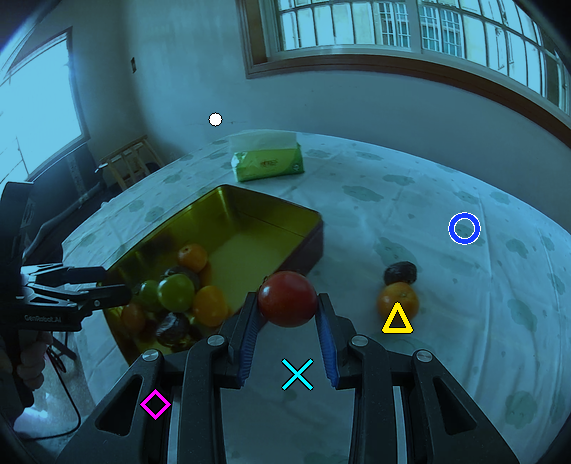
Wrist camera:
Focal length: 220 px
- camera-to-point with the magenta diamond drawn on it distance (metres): 0.04
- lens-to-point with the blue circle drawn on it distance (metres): 0.26
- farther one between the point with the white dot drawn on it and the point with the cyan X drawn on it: point with the white dot drawn on it
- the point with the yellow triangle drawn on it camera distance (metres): 0.17
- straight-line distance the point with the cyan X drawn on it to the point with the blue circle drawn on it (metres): 0.31
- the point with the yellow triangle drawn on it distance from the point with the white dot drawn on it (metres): 1.43
